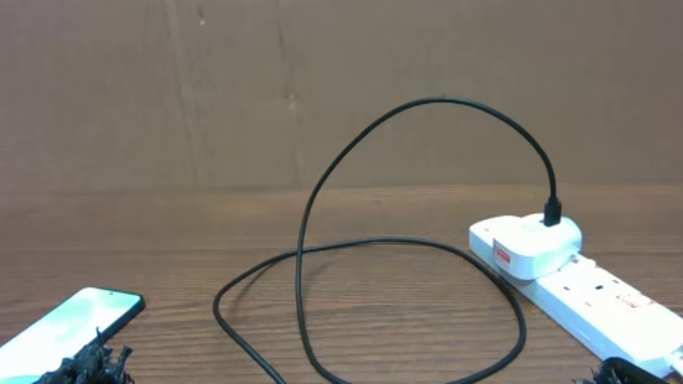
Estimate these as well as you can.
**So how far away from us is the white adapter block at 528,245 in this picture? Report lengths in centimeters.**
About 37.2 centimetres

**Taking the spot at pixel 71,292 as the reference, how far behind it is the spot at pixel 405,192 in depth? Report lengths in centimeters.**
About 13.8 centimetres

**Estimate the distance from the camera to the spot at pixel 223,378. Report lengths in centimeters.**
About 34.6 centimetres

